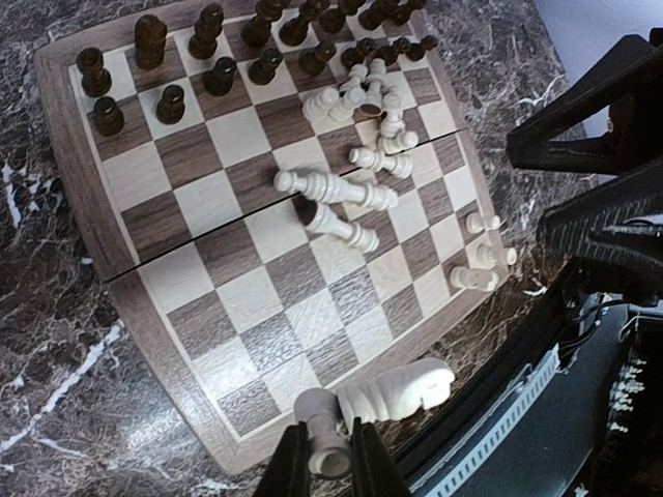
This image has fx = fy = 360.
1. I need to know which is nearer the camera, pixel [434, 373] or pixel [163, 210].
pixel [434, 373]
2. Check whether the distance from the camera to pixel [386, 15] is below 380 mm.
yes
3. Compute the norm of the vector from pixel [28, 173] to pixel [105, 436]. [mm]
170
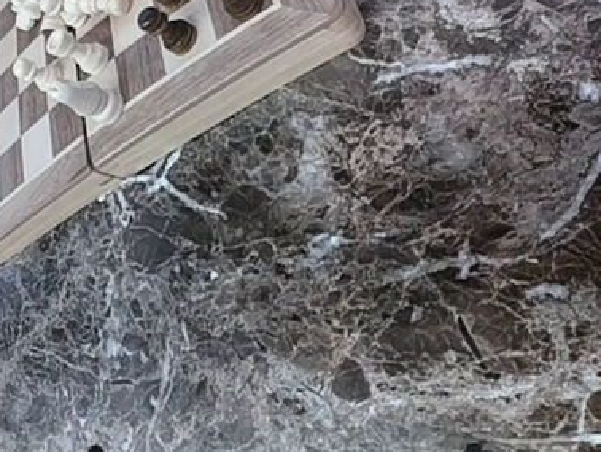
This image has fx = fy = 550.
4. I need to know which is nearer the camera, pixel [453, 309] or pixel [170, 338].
pixel [453, 309]
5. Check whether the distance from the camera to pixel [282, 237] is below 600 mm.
yes
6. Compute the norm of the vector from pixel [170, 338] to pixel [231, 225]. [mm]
62
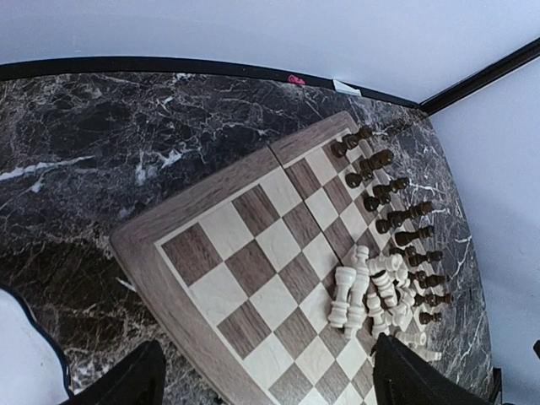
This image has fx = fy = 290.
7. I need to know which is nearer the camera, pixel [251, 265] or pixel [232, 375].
pixel [232, 375]
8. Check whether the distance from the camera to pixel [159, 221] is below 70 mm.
no
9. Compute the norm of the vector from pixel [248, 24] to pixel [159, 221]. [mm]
208
